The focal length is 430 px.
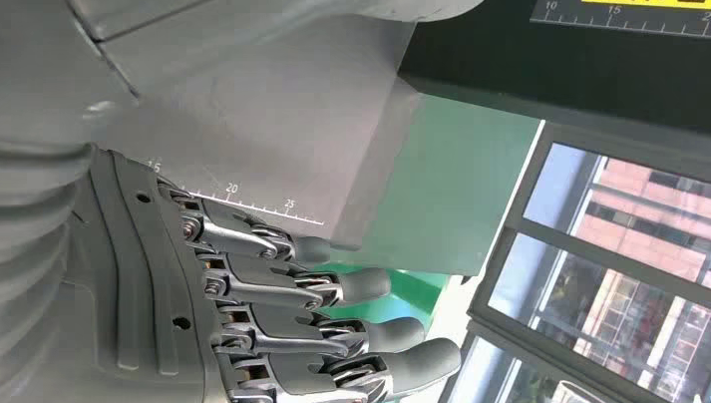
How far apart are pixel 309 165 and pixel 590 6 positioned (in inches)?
7.89

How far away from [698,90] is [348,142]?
0.681ft

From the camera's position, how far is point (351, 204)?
33.8 cm

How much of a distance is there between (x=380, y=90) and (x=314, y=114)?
6.4cm

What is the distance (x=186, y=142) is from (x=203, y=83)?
32 mm

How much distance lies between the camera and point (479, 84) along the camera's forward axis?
283 millimetres

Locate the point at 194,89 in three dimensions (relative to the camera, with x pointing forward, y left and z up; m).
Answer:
(0.222, 0.082, 0.058)

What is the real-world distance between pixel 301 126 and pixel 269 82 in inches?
1.48

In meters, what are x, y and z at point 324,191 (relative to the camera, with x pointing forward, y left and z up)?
(0.313, 0.022, 0.008)

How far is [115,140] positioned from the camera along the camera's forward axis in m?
0.205

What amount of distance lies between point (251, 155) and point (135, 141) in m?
0.067

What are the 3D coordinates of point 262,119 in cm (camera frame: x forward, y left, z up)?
(25.7, 5.5, 4.9)

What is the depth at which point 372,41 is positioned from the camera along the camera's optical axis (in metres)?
0.298

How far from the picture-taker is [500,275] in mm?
2236

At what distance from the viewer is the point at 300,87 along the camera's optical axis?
0.269 m

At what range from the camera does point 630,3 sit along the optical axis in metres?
0.235

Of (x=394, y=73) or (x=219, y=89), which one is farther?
(x=394, y=73)

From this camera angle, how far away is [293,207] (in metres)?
0.297

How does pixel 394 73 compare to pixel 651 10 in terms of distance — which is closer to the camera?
pixel 651 10

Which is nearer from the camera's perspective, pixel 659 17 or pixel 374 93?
pixel 659 17

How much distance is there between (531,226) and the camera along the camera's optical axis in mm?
2196
